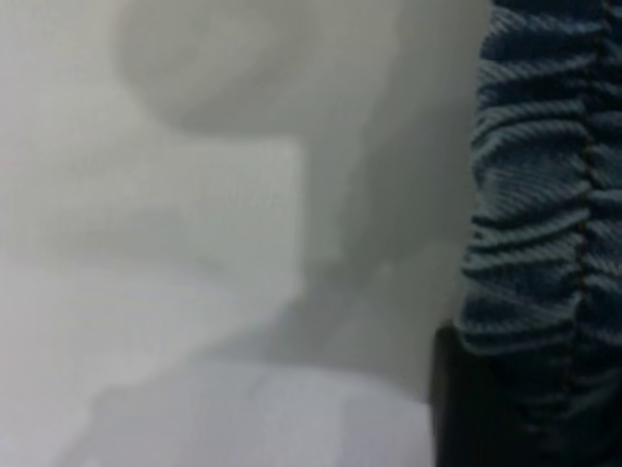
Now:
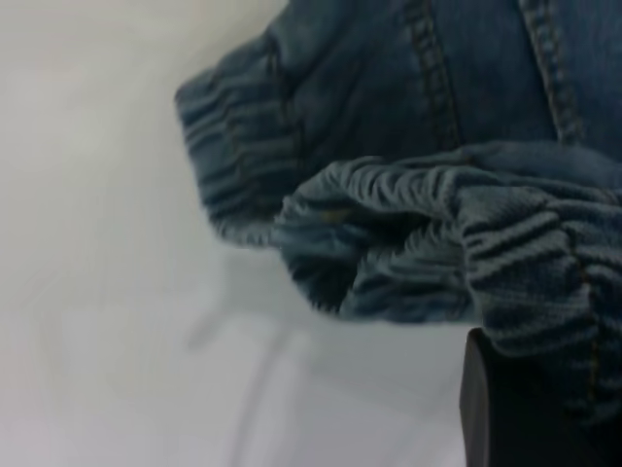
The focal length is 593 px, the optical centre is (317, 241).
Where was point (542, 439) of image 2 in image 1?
on the gripper
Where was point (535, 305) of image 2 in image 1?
on the gripper
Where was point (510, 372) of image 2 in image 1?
on the gripper
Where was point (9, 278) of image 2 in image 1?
out of view
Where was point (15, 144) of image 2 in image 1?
out of view
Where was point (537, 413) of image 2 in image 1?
on the gripper
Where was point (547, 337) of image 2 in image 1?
on the gripper
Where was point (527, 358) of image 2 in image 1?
on the gripper
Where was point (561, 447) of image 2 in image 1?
on the gripper
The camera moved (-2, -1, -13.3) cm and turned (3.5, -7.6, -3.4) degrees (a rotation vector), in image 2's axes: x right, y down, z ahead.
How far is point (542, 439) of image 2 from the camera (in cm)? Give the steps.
Match in image 1: it moves with the camera, so can't triangulate
Estimated depth: about 8.5 cm
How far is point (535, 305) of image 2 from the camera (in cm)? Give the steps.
Match in image 1: it moves with the camera, so can't triangulate
Estimated depth: about 10.5 cm
